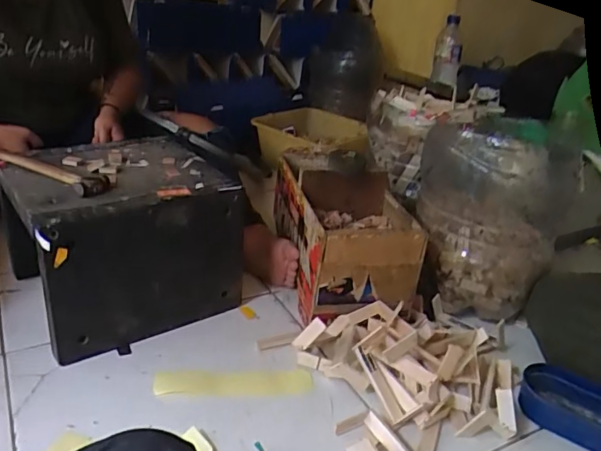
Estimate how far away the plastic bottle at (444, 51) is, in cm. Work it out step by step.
Edge pixels: (453, 14), (442, 84)
Physical span ~ 17.5 cm
Apparent span = sqrt((453 - 442)**2 + (84 - 14)**2) = 71 px
Focal length ~ 530 px
Depth = focal length * physical span / apparent span = 530 * 17.5 / 71 = 130.6 cm
